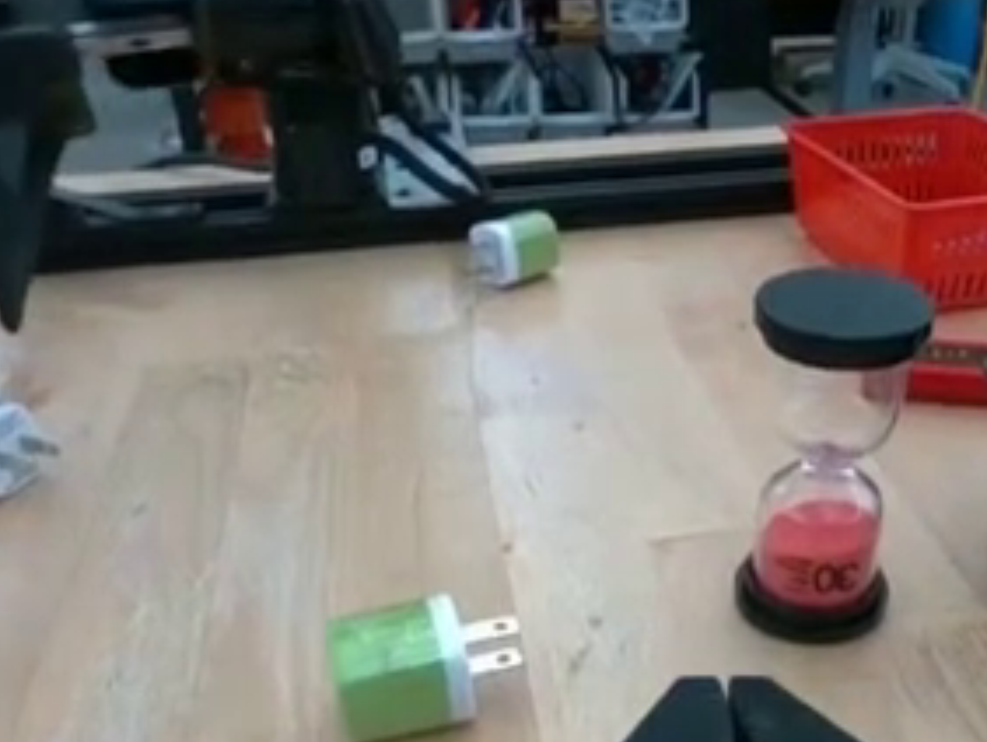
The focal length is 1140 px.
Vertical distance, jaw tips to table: 0.137 m
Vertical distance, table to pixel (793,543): 0.028 m
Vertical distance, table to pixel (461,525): 0.000 m
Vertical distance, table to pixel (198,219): 0.021 m
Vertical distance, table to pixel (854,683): 0.000 m
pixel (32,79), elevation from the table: 0.143 m
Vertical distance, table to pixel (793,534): 0.030 m
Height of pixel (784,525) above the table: 0.031 m
